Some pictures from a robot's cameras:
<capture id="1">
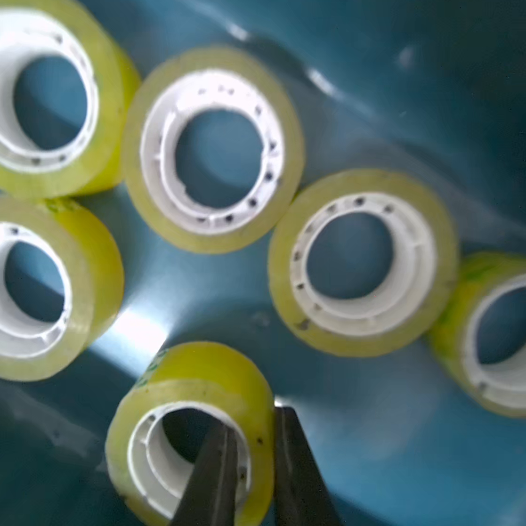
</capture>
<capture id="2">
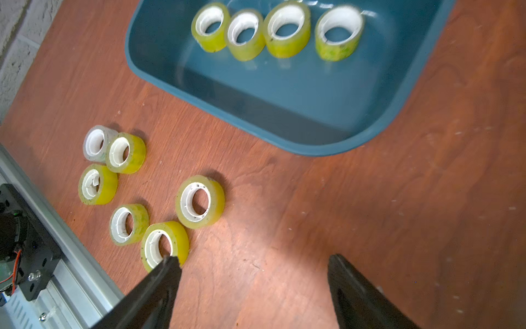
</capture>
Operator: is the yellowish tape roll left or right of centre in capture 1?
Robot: right
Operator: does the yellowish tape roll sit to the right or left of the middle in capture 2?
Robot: left
